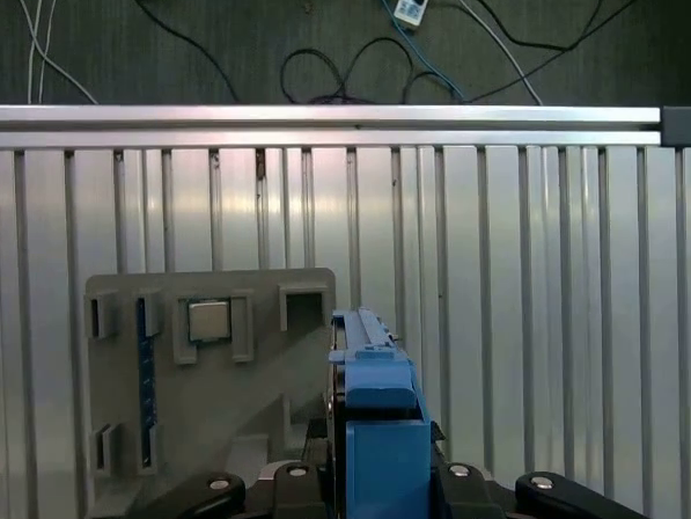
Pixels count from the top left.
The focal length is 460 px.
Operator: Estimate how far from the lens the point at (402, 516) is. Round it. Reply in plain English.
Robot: Relative to the camera, the point at (402, 516) sits at a depth of 4 in.
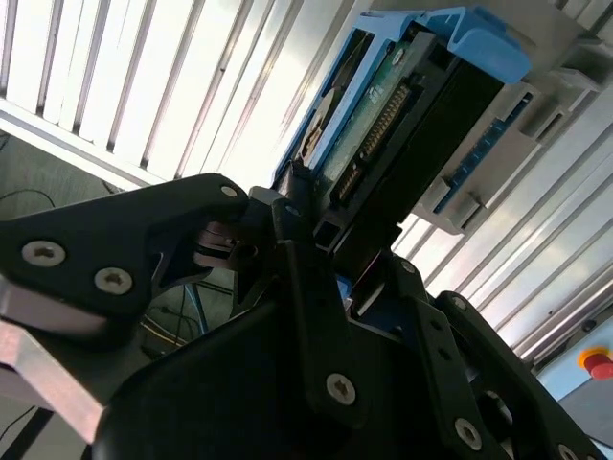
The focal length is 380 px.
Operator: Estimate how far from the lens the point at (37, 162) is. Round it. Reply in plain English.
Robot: Relative to the camera, the point at (37, 162) sits at a depth of 54 in.
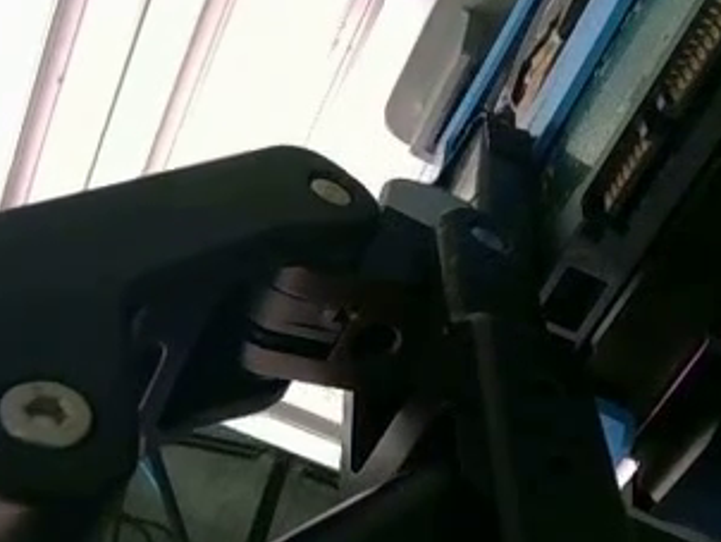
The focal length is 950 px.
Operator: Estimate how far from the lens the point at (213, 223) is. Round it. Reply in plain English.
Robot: Relative to the camera, the point at (213, 223) sits at a depth of 4 in.
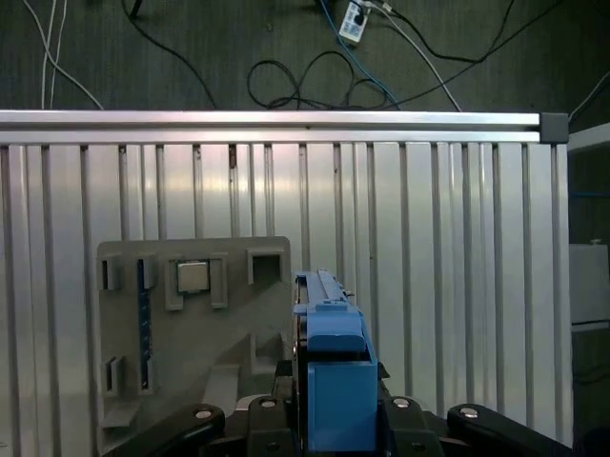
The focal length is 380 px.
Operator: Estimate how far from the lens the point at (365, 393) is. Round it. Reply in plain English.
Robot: Relative to the camera, the point at (365, 393) sits at a depth of 4 in.
